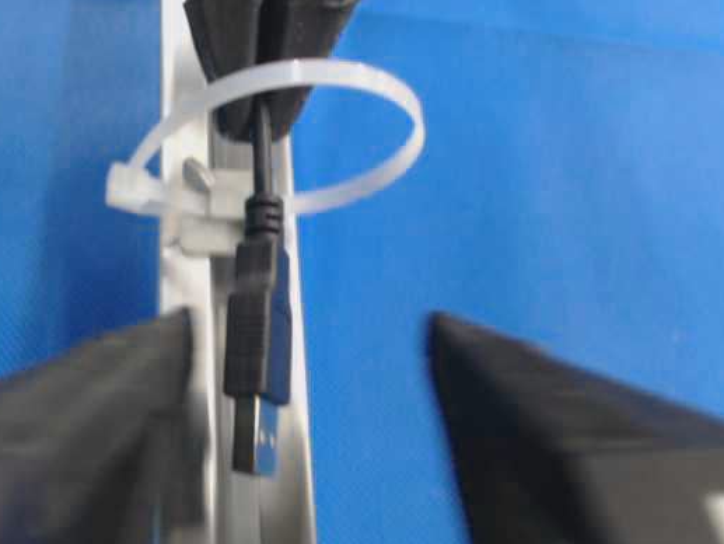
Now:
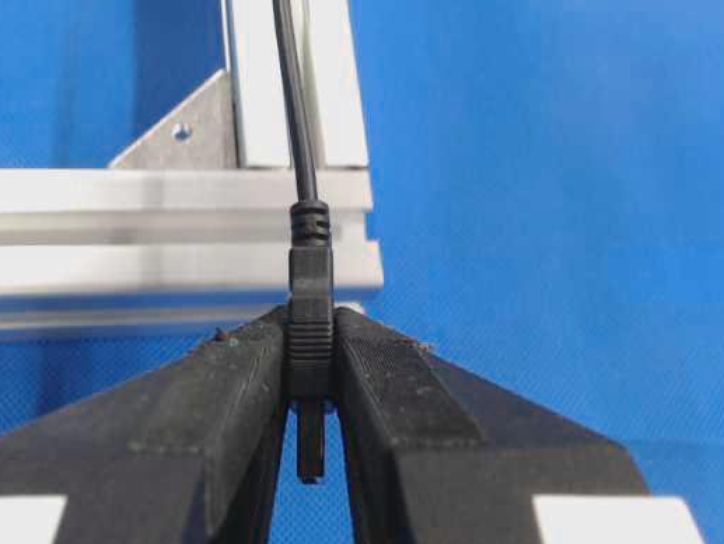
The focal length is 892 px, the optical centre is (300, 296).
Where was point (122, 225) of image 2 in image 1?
out of view
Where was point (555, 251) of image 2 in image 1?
out of view
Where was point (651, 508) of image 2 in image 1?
on the gripper
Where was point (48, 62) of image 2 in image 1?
out of view
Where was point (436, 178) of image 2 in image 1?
out of view
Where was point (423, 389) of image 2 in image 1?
on the gripper
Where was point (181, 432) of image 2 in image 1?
on the gripper
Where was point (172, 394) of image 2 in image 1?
on the gripper
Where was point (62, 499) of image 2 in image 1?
on the gripper
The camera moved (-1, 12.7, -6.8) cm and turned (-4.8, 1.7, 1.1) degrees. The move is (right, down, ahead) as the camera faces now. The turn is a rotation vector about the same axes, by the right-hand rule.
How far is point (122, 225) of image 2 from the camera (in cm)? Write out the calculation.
Same point in image 1: out of view, so can't triangulate
Depth by eye ≈ 19.7 cm
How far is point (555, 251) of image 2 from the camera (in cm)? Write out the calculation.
Same point in image 1: out of view, so can't triangulate
Depth by eye ≈ 24.0 cm
